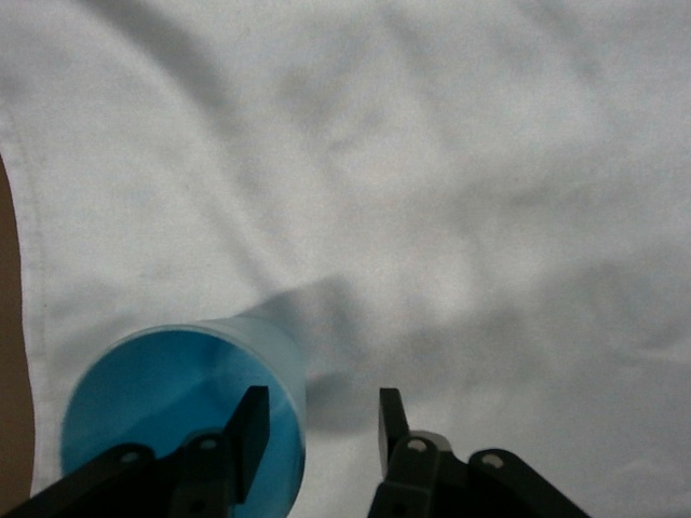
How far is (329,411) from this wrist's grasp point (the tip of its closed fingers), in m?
0.042

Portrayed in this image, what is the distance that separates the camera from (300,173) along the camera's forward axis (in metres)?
0.203

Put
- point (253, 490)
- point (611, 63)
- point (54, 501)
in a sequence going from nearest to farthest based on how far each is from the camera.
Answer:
1. point (54, 501)
2. point (253, 490)
3. point (611, 63)

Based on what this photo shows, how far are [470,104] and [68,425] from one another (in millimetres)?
207

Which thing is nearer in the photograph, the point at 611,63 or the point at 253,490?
the point at 253,490

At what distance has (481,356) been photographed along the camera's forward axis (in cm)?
20.4

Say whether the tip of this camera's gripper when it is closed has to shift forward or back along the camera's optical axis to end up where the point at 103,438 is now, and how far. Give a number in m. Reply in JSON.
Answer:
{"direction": "back", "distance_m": 0.024}

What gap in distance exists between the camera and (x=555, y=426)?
0.203 meters

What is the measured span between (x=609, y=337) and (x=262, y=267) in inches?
6.81

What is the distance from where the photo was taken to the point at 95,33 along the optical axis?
0.195m

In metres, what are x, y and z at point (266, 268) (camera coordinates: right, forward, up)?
(-0.040, 0.205, -0.002)

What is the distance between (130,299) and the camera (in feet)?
0.679

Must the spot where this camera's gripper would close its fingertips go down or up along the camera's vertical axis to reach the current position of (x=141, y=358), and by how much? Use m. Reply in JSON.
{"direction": "up", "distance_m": 0.025}

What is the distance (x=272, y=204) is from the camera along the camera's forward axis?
0.204 metres

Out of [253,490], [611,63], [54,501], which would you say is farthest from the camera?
[611,63]

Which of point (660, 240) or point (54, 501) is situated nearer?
point (54, 501)

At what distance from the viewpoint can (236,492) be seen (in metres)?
0.125

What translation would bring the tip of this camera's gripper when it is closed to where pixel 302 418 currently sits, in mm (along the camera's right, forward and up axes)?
(-8, 0, 2)

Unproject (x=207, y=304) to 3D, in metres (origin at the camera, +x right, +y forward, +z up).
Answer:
(-0.070, 0.206, -0.020)

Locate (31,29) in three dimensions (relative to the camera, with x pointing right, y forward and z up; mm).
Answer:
(-146, 192, 108)

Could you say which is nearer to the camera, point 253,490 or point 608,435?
point 253,490

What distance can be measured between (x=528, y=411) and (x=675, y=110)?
0.533ft

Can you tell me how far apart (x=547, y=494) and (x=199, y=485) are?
79 mm

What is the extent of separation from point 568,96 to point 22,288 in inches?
11.29

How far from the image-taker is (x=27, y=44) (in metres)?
0.193

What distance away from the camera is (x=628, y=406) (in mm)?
202

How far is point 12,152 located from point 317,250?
15.8cm
